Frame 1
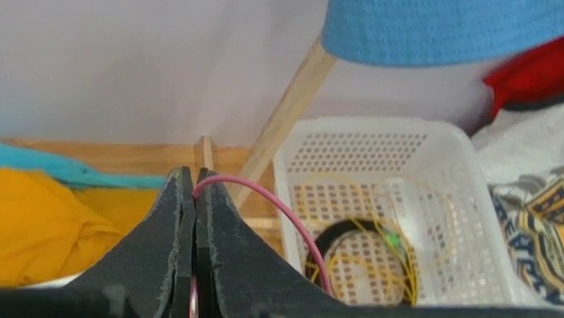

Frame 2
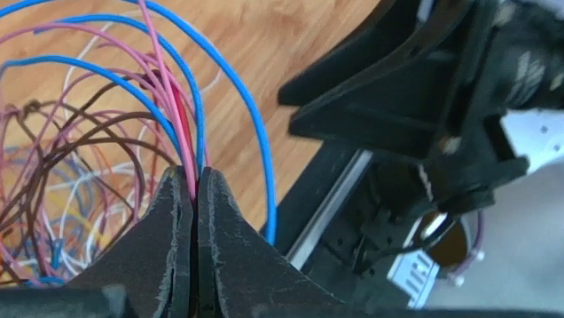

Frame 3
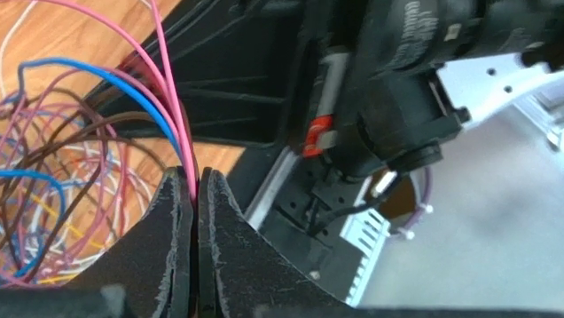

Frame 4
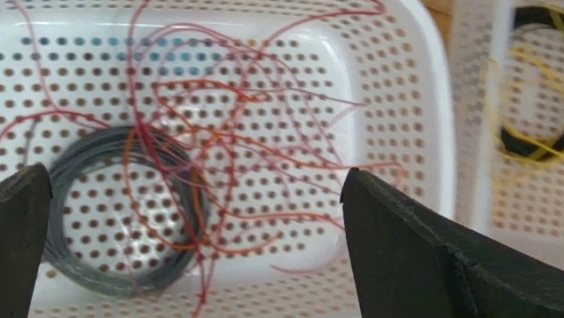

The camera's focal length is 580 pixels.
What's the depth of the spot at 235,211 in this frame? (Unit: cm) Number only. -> 43.8
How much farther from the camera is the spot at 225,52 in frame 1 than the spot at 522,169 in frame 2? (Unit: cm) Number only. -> 15.2
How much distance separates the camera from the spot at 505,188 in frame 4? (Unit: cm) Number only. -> 55.4
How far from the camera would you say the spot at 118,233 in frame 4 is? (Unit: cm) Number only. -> 39.8
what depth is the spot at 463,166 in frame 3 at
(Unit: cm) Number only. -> 69.8
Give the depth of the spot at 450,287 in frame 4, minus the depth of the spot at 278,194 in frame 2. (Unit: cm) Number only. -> -46.0
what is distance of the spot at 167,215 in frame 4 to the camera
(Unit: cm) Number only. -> 41.2
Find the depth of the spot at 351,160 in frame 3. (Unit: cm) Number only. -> 56.1
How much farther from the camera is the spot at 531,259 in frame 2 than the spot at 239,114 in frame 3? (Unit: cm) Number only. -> 44.3
